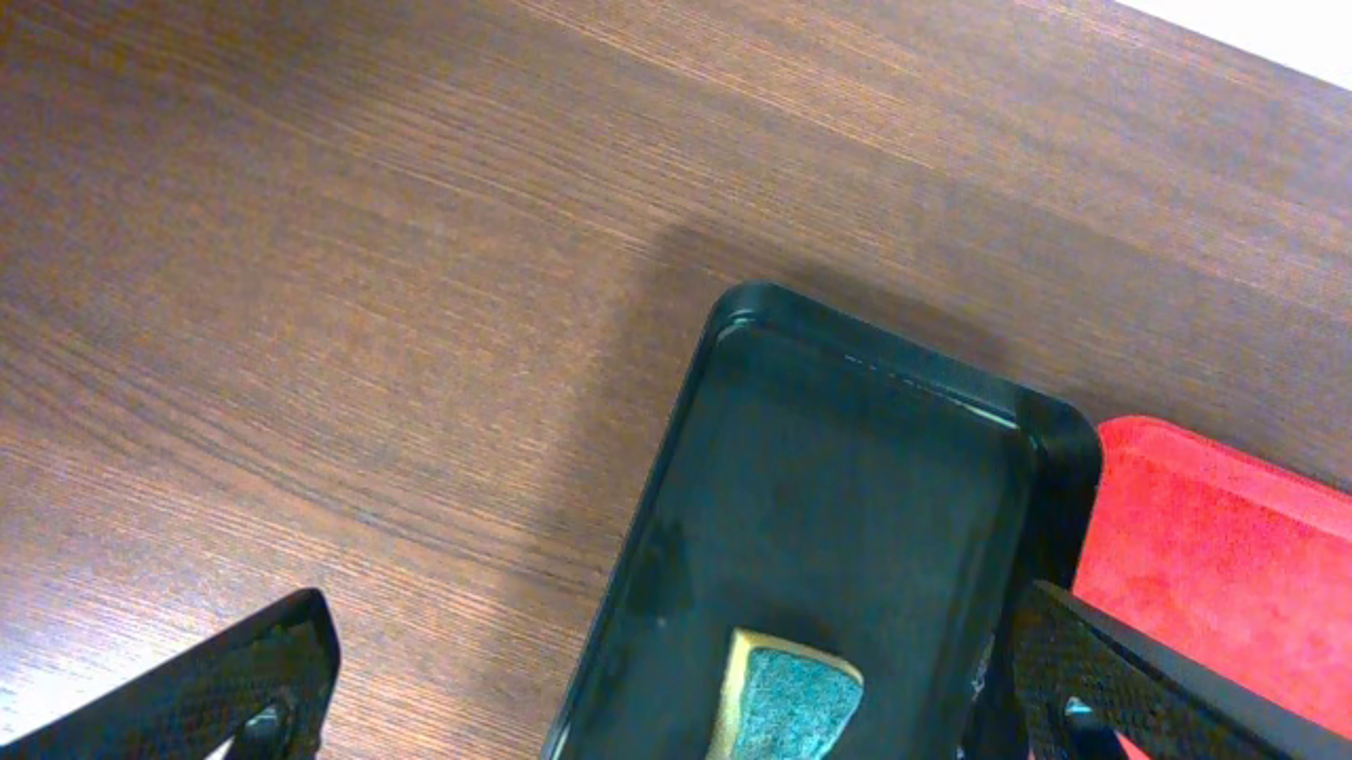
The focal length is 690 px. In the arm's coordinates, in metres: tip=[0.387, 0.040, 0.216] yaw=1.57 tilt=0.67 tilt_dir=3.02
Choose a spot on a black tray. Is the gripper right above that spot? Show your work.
Black tray: at (875, 478)
Where the gripper would land: (629, 557)
Gap right in the picture ≈ 0.119 m
Gap up in the picture ≈ 0.036 m
Picture right, in the arm's axes = (cos(yaw), sin(yaw)) = (cos(1.57), sin(1.57)) = (0.001, 1.000)
Picture up, in the arm's axes = (-sin(yaw), cos(yaw)) = (-1.000, 0.001)
Move = gap right × picture right + gap up × picture up = 0.119 × (0.001, 1.000) + 0.036 × (-1.000, 0.001) = (-0.036, 0.119) m
Target = tip + move = (0.387, 0.040) + (-0.036, 0.119) = (0.351, 0.159) m
Distance to move = √((-0.036)² + 0.119²) = 0.124 m
Lined up (within 0.02 m)? 0.124 ≥ 0.02, so no
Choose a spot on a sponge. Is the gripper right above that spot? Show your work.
Sponge: at (791, 697)
Where the gripper would land: (629, 557)
Gap right in the picture ≈ 0.068 m
Gap up in the picture ≈ -0.056 m
Picture right, in the arm's axes = (cos(yaw), sin(yaw)) = (cos(1.57), sin(1.57)) = (0.001, 1.000)
Picture up, in the arm's axes = (-sin(yaw), cos(yaw)) = (-1.000, 0.001)
Move = gap right × picture right + gap up × picture up = 0.068 × (0.001, 1.000) + (-0.056) × (-1.000, 0.001) = (0.056, 0.068) m
Target = tip + move = (0.387, 0.040) + (0.056, 0.068) = (0.443, 0.108) m
Distance to move = √(0.056² + 0.068²) = 0.088 m
Lined up (within 0.02 m)? 0.088 ≥ 0.02, so no
